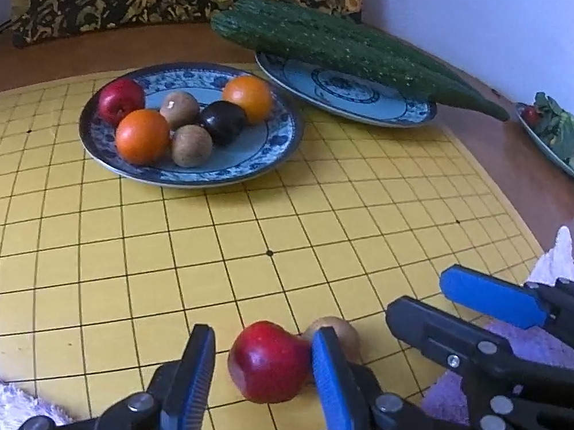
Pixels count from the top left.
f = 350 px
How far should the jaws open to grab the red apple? 0.030 meters
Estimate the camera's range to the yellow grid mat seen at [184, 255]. 0.168 meters
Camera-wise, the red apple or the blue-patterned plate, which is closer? The red apple
